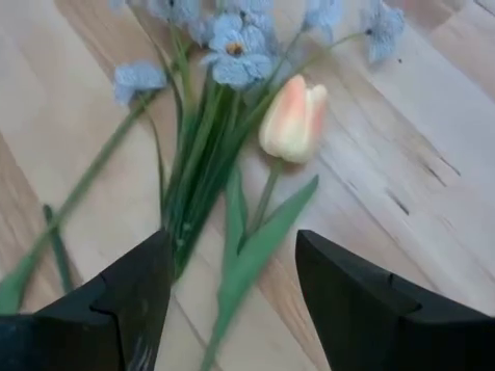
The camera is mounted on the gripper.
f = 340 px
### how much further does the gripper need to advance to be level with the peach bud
9.3 centimetres.

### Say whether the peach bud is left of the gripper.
No.

